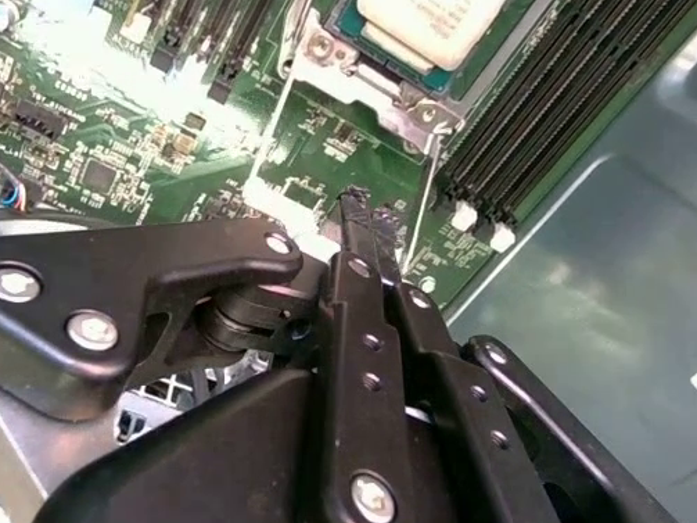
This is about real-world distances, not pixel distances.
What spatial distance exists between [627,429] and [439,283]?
0.353ft

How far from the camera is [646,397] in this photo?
164mm

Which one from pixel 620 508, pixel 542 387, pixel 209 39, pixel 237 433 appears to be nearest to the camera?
pixel 237 433

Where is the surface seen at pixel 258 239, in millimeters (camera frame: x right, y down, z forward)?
(-18, -5, 112)

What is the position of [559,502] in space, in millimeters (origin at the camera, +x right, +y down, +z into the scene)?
(39, 44, 103)

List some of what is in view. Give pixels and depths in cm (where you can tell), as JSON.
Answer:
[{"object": "silvery cpu cover", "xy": [369, 85], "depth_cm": 19.5}, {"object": "thin wire locking lever", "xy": [428, 183]}]

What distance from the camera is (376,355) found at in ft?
0.299

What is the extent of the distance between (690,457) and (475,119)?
0.131 meters

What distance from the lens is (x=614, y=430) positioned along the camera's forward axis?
168mm

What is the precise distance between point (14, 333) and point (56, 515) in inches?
0.89

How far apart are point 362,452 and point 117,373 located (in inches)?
1.25

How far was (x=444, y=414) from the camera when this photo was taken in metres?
0.092

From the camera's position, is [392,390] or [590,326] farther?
[590,326]

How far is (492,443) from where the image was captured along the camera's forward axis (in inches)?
3.29

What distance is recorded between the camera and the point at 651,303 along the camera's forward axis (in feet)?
0.578

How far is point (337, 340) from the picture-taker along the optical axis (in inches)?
3.53

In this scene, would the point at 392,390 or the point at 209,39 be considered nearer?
the point at 392,390

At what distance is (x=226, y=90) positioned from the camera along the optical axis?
0.594ft
